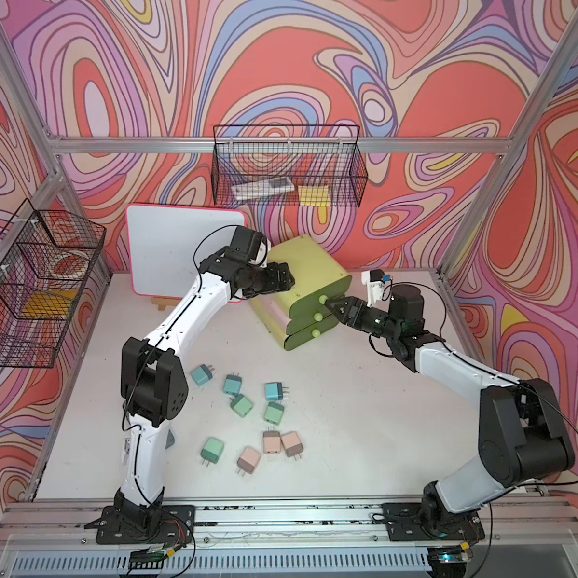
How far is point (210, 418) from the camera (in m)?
0.913
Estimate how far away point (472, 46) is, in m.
0.769
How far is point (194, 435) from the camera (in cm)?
87.2
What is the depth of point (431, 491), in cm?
67.6
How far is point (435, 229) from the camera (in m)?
1.144
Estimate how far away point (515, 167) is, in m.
0.923
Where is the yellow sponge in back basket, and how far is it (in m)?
(309, 192), 0.920 m
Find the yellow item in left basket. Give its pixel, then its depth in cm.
(39, 305), 73.2 cm
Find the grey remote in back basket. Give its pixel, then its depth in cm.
(281, 183), 89.7 cm
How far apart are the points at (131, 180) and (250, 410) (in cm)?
71.5
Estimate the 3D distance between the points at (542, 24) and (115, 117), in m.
0.960
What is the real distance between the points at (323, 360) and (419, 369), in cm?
38.2
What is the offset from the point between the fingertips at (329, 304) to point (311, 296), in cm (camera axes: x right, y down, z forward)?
-4.6, -1.9, -1.0
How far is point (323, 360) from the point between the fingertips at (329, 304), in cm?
21.1
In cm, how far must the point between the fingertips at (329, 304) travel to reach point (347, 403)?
26.8
